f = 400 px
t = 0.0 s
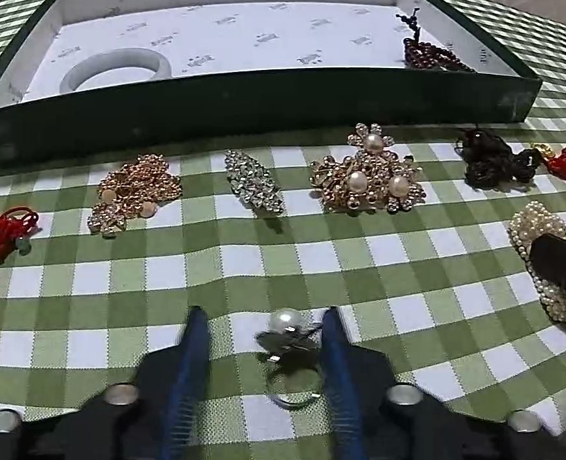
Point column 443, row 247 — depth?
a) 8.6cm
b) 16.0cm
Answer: b) 16.0cm
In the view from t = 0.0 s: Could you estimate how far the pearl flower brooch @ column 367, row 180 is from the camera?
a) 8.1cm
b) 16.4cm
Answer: b) 16.4cm
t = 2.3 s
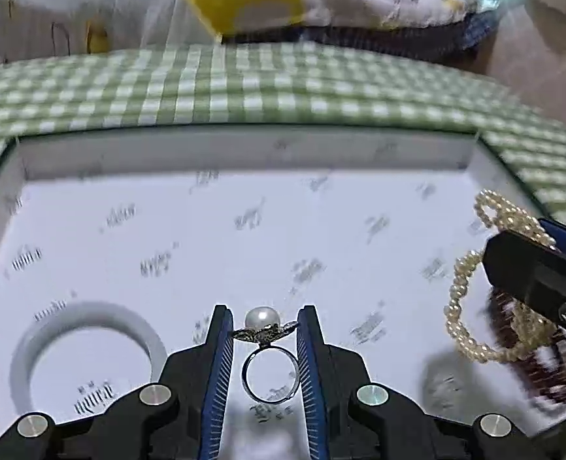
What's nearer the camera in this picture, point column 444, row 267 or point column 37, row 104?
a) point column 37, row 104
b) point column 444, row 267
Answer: b) point column 444, row 267
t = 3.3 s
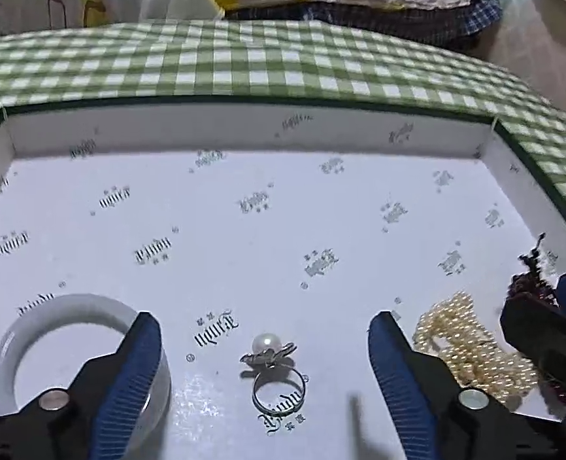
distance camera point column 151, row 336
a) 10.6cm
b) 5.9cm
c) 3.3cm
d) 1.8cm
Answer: a) 10.6cm
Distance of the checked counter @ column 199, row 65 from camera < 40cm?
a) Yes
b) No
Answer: a) Yes
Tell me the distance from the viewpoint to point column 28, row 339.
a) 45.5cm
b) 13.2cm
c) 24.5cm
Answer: b) 13.2cm
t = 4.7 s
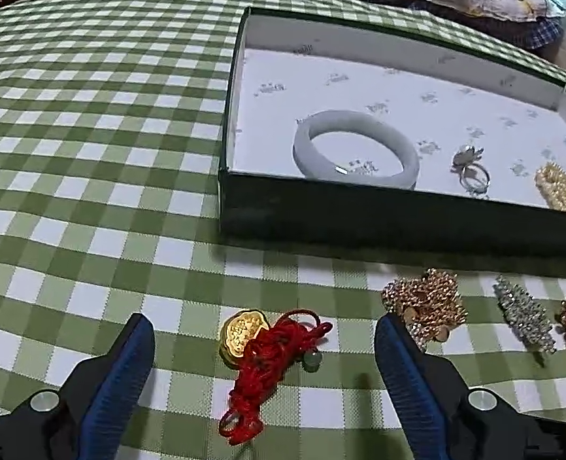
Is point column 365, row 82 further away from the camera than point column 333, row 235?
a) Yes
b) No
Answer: a) Yes
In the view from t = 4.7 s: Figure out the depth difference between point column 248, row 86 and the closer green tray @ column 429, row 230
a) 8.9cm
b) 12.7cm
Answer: a) 8.9cm
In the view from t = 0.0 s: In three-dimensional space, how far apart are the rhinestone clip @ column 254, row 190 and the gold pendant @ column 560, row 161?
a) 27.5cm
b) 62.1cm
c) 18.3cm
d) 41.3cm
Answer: c) 18.3cm
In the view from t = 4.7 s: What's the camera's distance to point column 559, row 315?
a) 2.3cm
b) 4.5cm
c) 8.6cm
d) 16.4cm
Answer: d) 16.4cm
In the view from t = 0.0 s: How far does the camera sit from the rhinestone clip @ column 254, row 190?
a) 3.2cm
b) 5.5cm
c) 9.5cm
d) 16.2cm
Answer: d) 16.2cm
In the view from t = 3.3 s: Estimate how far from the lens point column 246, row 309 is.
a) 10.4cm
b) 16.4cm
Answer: b) 16.4cm
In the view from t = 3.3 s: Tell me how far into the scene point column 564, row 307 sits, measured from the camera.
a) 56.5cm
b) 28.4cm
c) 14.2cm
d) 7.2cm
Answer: c) 14.2cm
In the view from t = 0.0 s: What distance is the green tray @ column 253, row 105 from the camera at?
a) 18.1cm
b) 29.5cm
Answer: a) 18.1cm
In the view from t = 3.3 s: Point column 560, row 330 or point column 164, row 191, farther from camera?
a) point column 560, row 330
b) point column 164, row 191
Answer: b) point column 164, row 191
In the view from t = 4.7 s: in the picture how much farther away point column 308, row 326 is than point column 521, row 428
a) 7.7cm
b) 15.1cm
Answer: a) 7.7cm
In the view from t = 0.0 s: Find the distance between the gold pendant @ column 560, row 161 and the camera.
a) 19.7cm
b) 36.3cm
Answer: a) 19.7cm
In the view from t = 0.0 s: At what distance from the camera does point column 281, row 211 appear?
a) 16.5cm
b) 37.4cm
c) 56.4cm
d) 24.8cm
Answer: a) 16.5cm
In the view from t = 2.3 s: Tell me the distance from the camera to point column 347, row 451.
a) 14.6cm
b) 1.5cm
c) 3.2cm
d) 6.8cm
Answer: d) 6.8cm
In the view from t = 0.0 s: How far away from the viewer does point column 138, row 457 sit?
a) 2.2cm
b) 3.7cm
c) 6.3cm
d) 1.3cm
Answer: c) 6.3cm
